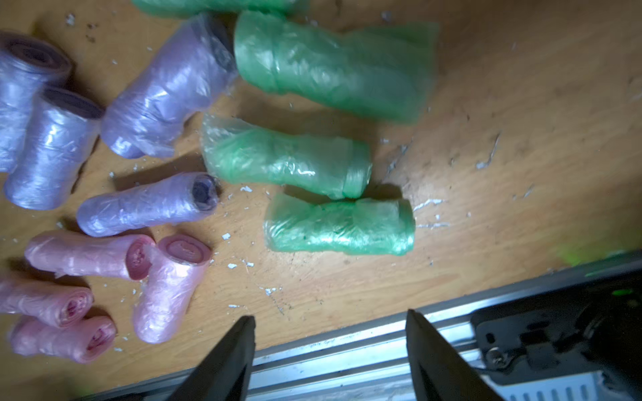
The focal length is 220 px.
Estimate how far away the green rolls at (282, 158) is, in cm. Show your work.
True span ≈ 10.9 cm
Edges: (200, 145), (371, 172)
Apparent span = sqrt((371 - 200)^2 + (172 - 145)^2) = 173 px
Distance from the camera = focal length * true span / apparent span = 220 * 10.9 / 173 = 13.9 cm
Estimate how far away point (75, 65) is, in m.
0.179
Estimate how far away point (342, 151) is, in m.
0.139
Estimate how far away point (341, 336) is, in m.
0.220
